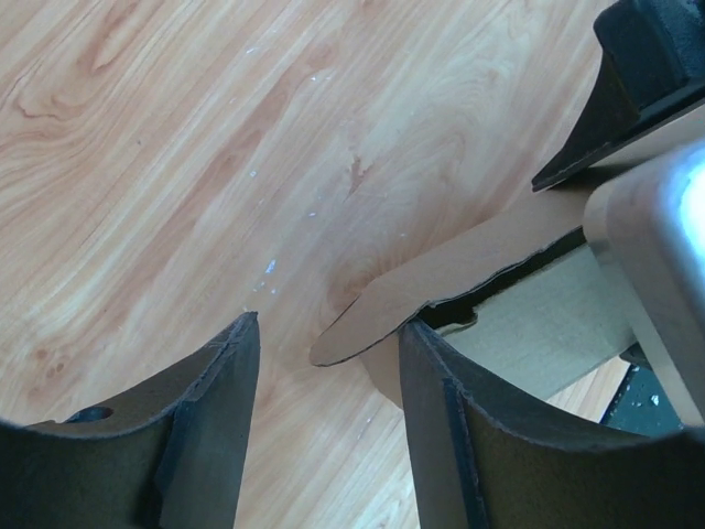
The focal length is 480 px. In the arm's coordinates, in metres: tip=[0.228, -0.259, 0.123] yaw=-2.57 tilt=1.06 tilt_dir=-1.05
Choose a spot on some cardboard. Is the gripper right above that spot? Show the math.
Cardboard: pixel (507, 259)
Going straight down, the gripper lands at: (306, 335)
Offset right in the image ≈ 0.063 m
Offset up in the image ≈ 0.025 m
Image right, in the arm's axes = (cos(yaw), sin(yaw)) = (cos(-2.57), sin(-2.57)) = (-0.841, -0.541)
Image up, in the arm's axes = (-sin(yaw), cos(yaw)) = (0.541, -0.841)
Move = offset right × image right + offset up × image up = 0.063 × (-0.841, -0.541) + 0.025 × (0.541, -0.841) = (-0.039, -0.055) m
New position = tip + move = (0.228, -0.259) + (-0.039, -0.055) = (0.189, -0.314) m
Length of the move = √((-0.039)² + (-0.055)²) = 0.067 m
Lined up (within 0.02 m)? 0.067 ≥ 0.02, so no
